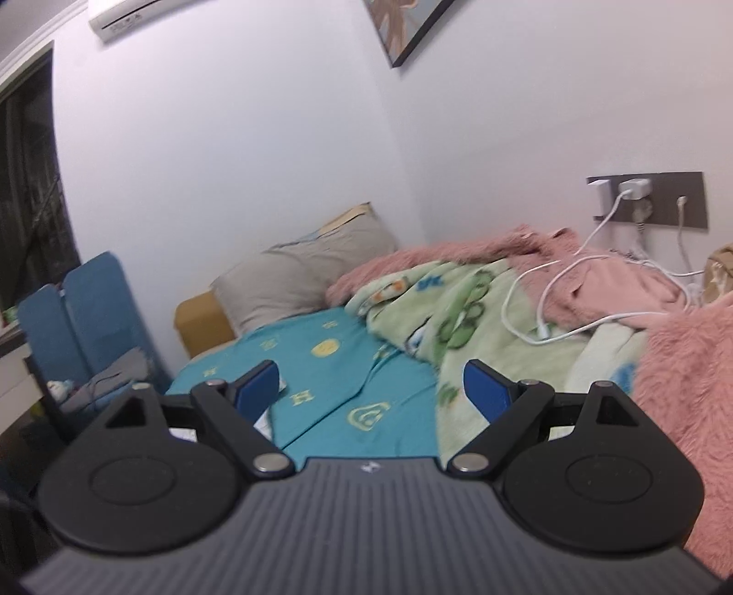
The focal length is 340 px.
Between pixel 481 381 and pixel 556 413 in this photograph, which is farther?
pixel 481 381

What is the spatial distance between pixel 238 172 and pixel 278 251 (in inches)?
15.44

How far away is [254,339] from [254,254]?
1.257ft

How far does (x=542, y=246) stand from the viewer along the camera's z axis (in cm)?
48.6

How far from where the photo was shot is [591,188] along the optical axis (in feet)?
1.726

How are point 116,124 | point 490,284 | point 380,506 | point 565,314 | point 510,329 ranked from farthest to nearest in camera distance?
point 116,124
point 490,284
point 510,329
point 565,314
point 380,506

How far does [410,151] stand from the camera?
1.258 m

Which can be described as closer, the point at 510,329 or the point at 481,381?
the point at 481,381

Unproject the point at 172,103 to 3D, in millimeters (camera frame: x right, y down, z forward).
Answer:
(-855, -771, 1122)

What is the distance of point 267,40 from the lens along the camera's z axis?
117.0 cm

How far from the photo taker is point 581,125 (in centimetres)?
48.5

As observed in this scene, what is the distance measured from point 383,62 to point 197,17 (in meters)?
0.940

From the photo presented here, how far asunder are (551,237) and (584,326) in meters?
0.228

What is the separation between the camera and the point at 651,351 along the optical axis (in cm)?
19.3

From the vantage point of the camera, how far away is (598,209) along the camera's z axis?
524mm

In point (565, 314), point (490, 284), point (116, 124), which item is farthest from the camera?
point (116, 124)

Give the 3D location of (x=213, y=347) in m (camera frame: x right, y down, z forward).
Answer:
(-0.595, 0.240, 1.161)

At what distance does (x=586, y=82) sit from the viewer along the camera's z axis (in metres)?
0.426

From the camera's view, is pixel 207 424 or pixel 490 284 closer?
pixel 207 424

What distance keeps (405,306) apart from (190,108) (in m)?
1.227

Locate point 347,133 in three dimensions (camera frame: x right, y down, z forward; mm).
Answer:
(-102, -626, 1330)

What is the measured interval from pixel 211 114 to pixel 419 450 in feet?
4.621

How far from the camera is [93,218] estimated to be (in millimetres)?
1115
